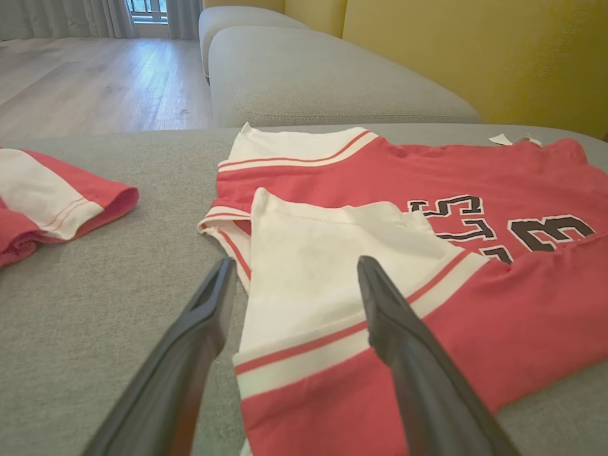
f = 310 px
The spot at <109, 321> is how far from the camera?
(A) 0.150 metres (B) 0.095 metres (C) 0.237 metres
A
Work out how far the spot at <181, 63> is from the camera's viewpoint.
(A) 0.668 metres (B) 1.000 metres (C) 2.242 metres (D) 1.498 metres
C
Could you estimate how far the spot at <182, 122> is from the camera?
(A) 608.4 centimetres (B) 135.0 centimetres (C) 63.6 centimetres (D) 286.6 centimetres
B
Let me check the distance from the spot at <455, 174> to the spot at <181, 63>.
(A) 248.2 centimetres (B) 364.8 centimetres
A
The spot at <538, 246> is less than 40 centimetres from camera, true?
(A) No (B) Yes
B
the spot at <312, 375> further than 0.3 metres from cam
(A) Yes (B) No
B
